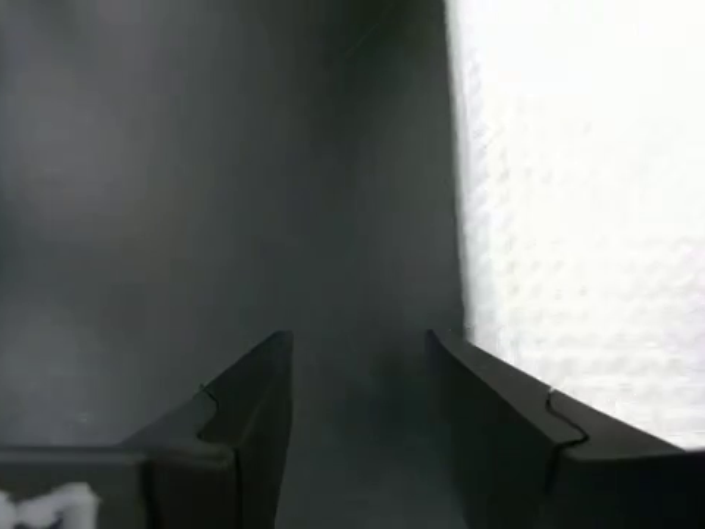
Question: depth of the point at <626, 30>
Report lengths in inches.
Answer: 6.4 inches

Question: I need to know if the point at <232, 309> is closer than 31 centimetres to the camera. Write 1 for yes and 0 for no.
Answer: 1

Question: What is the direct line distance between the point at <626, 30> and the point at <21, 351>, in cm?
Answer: 27.2 centimetres

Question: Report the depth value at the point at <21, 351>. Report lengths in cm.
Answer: 20.6 centimetres

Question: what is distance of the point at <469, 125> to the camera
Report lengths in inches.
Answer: 6.8 inches

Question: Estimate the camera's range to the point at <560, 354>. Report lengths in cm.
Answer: 15.2 centimetres

